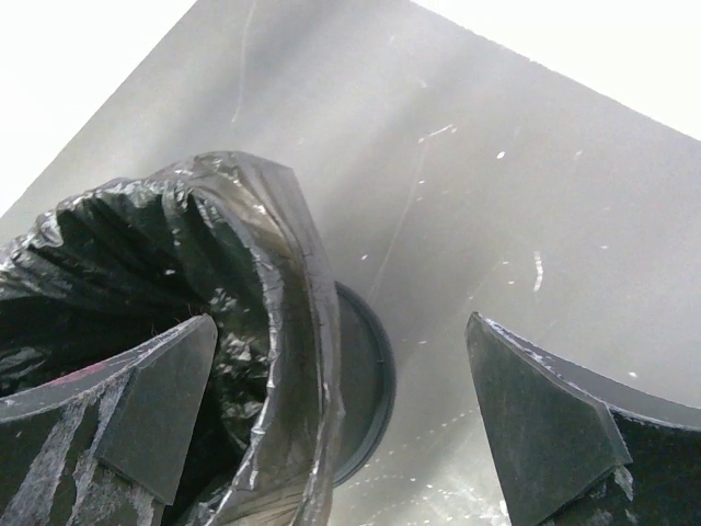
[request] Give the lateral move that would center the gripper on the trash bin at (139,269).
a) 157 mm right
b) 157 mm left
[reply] b
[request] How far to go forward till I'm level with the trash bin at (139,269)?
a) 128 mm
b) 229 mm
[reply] a
